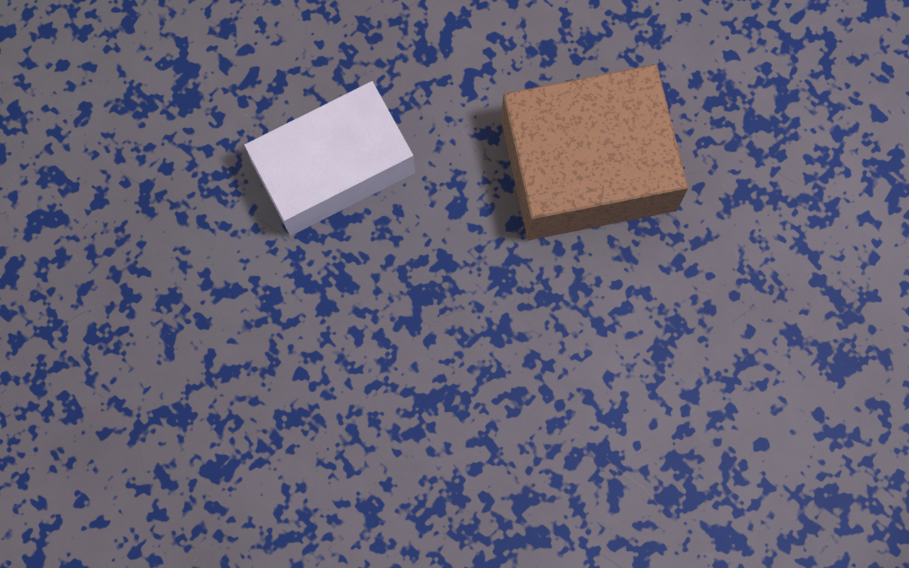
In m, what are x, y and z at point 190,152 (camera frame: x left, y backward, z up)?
(0.115, -0.674, 0.058)

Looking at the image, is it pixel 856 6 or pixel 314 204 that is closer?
pixel 314 204

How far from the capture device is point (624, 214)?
65.4 cm

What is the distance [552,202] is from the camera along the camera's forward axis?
0.632 metres

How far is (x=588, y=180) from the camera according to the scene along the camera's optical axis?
634 millimetres

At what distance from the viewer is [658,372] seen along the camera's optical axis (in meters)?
0.651

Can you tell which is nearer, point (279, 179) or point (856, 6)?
point (279, 179)

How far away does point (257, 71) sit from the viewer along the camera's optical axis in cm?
68.3

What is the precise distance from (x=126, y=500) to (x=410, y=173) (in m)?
0.183

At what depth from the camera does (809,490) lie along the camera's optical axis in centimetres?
63.9

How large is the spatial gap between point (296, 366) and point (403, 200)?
8.6 centimetres

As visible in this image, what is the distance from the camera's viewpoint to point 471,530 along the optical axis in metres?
0.636

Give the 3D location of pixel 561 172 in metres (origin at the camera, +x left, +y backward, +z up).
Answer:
(-0.044, -0.635, 0.046)

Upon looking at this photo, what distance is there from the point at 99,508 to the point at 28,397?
0.185 feet

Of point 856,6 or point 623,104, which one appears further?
point 856,6

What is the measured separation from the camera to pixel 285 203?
2.111ft

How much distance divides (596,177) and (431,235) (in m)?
0.078
